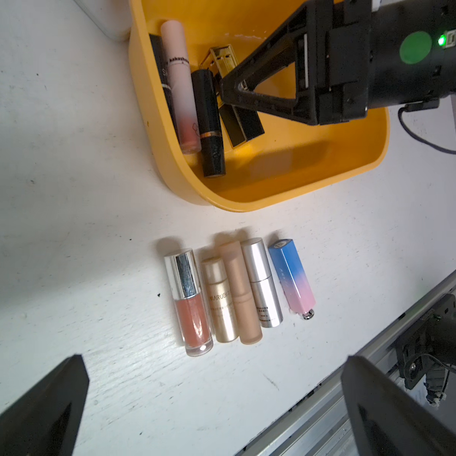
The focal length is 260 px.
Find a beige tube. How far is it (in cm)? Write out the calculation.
Pixel: (246, 314)
Edge pixels: (228, 243), (252, 343)
Apparent size = sqrt((252 - 228)^2 + (343 - 243)^2) = 103 px
Actual size: about 8.3 cm
Distance = focal length * actual size / apparent size = 260 * 8.3 / 103 = 21.0 cm
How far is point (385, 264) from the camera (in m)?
0.367
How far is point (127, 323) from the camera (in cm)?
18.6
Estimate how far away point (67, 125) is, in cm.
17.3
